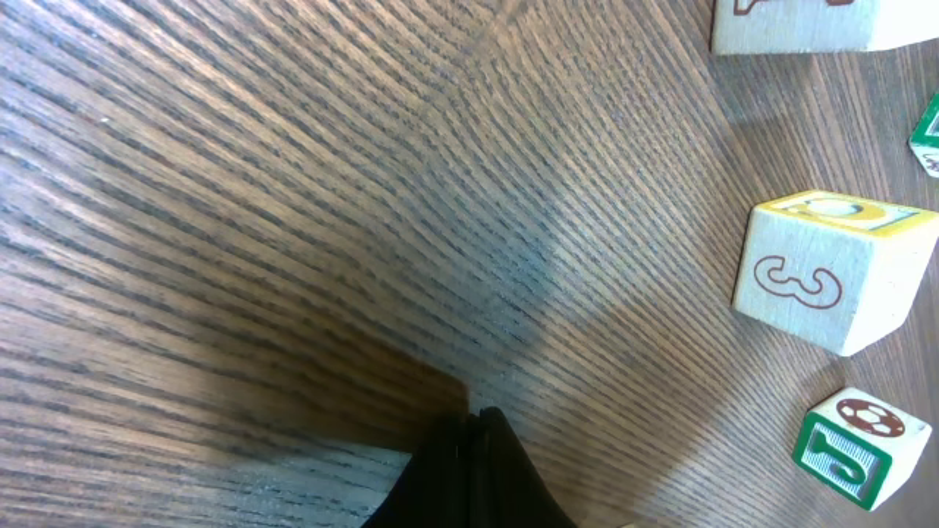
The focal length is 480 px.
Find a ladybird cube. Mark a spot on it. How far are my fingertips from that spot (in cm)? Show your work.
Where the fingertips would meet: pixel (466, 433), depth ≈ 9.5 cm
Ladybird cube: pixel (861, 439), depth ≈ 17.9 cm
Forward = object depth − fingertip depth = 17.9 − 9.5 = 8.4 cm
Right of the fingertips ≈ 14.9 cm
Down from the fingertips ≈ 3.3 cm
Distance = √(forward² + right² + down²) = √(8.4² + 14.9² + 3.3²) = 17.4 cm
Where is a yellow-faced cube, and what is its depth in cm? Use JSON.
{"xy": [837, 248], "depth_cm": 10.7}
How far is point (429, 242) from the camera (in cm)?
8.0
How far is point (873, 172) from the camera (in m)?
0.151
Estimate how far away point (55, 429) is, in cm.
6.2
